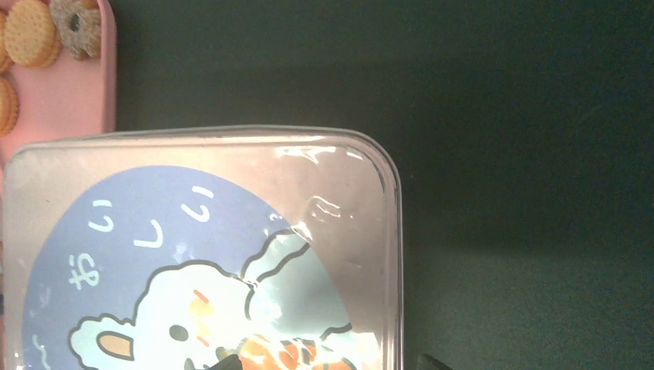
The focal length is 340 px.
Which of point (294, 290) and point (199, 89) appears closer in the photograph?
point (294, 290)

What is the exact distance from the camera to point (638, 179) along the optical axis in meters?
0.130

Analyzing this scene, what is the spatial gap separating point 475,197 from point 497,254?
0.088 feet

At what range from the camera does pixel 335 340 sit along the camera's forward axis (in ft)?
0.383

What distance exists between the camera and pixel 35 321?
15.7cm

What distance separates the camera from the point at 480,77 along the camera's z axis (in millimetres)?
148

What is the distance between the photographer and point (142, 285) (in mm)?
133

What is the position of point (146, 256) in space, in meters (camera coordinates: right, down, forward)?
(-0.070, 0.028, 0.131)

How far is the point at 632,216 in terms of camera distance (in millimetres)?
131

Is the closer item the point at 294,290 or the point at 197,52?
the point at 294,290

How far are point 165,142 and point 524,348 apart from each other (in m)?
0.175

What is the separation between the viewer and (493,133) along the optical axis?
0.481ft

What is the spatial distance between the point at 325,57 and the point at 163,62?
109 mm

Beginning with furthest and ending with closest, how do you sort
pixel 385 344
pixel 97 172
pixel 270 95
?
pixel 270 95, pixel 97 172, pixel 385 344

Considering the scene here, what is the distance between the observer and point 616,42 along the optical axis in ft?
0.430

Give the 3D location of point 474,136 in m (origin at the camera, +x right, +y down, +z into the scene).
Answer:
(0.068, -0.022, 0.149)

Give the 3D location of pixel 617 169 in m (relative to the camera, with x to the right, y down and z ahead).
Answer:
(0.117, -0.006, 0.132)

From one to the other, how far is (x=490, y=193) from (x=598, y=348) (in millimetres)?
75

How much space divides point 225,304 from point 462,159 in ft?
0.385

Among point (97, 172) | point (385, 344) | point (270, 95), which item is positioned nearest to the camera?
point (385, 344)

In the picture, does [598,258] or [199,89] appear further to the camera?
[199,89]

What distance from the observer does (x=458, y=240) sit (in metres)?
0.153

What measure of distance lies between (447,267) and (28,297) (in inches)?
7.83
